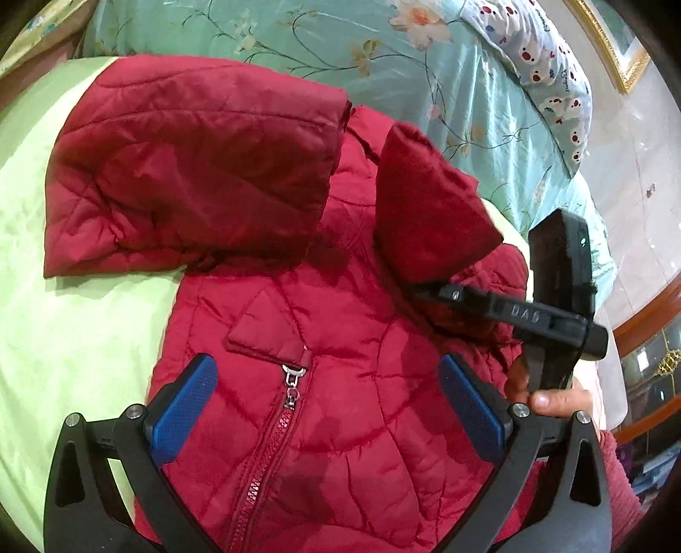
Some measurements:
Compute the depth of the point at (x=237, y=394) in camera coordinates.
roughly 0.137 m
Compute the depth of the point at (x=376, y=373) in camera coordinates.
roughly 0.186 m
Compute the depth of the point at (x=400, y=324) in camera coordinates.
roughly 0.218 m
